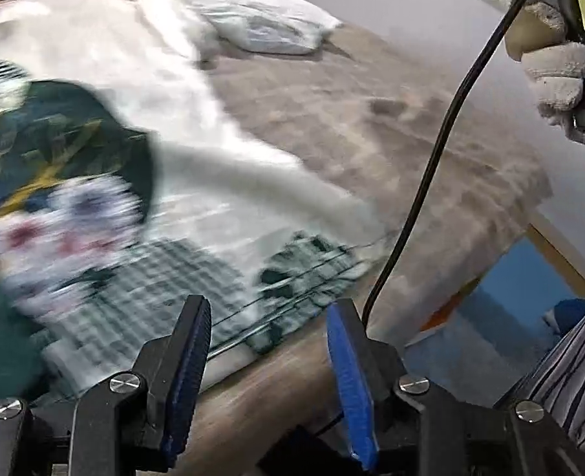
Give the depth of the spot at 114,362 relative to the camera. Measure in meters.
About 0.170 m
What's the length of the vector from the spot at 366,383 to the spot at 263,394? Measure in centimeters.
About 11.6 cm
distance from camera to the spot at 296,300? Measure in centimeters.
About 22.6 cm
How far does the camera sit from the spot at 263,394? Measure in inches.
About 7.3 in
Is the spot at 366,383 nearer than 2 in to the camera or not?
No
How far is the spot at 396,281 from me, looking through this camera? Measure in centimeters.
About 26.0 cm
